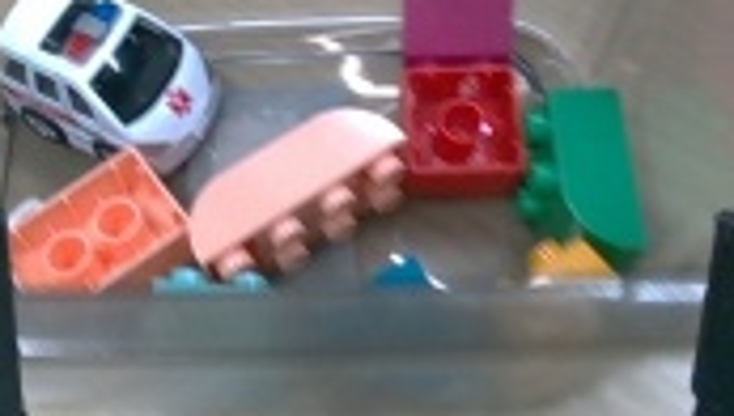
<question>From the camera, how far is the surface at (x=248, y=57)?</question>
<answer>Approximately 0.297 meters.</answer>
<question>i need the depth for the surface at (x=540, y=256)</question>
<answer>Approximately 0.237 meters.</answer>
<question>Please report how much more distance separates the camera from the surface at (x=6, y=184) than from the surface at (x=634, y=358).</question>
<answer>Approximately 0.147 meters.</answer>
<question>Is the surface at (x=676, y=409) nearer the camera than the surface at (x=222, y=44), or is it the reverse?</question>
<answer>The surface at (x=676, y=409).</answer>
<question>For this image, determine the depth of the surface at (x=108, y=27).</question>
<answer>Approximately 0.252 meters.</answer>
